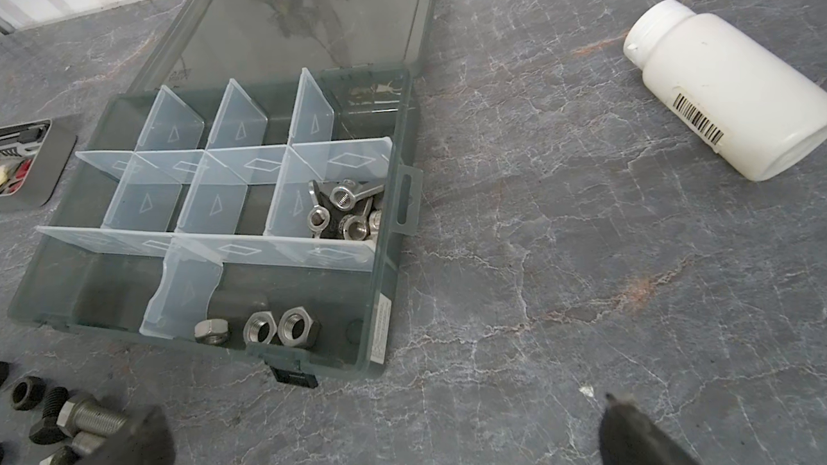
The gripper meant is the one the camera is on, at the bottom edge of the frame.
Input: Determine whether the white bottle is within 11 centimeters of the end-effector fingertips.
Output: Nope.
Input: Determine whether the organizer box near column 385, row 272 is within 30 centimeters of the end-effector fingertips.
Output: Yep.
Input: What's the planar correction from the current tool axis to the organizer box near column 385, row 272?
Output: Right 0.3 centimeters, down 6.9 centimeters.
